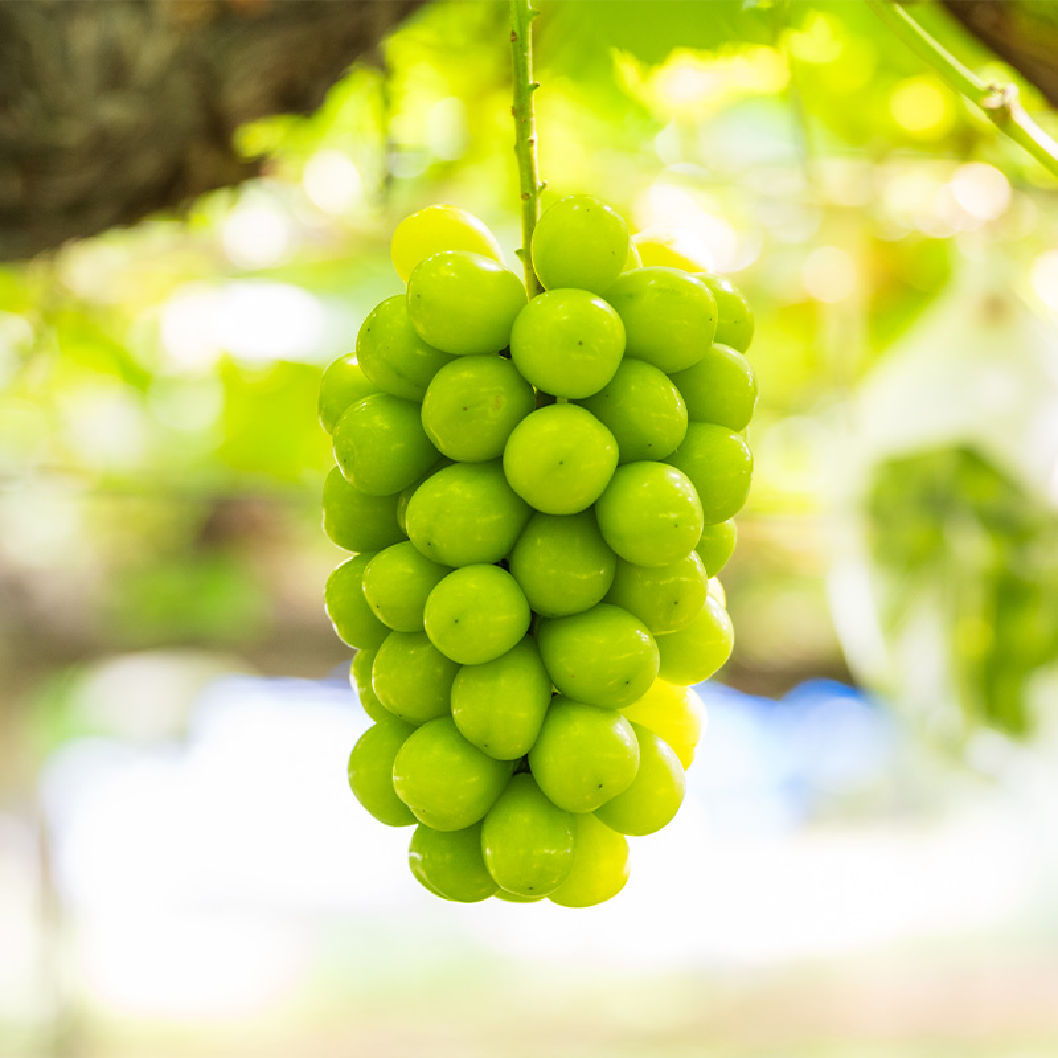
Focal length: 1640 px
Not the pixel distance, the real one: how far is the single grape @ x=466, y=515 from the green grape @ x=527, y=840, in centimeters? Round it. 8 cm
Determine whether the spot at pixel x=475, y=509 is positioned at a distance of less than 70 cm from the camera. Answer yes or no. Yes
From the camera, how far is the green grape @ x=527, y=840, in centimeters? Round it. 40 cm
